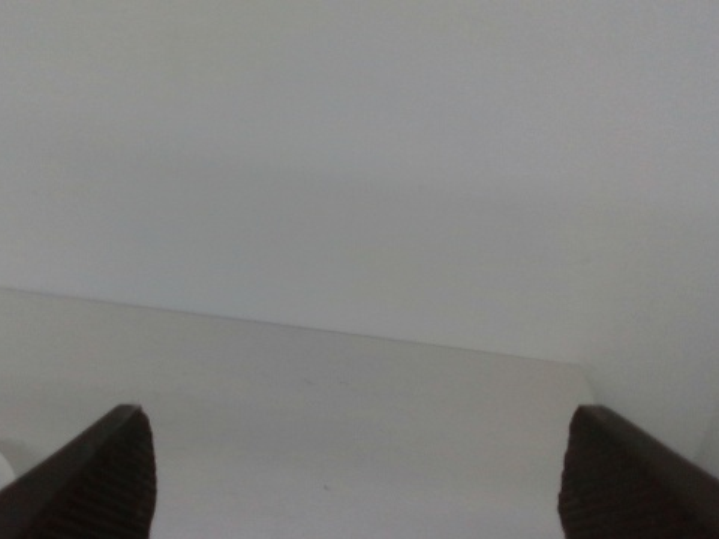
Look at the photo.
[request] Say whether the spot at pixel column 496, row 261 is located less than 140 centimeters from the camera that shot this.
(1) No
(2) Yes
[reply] 2
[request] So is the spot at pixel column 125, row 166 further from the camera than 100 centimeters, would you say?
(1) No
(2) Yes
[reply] 1
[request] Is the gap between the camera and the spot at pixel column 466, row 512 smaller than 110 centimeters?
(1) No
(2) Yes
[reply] 2
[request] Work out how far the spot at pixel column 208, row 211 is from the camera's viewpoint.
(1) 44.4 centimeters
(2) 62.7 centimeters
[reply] 2
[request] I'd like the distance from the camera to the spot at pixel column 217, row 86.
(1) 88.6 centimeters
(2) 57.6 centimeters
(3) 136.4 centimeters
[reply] 2
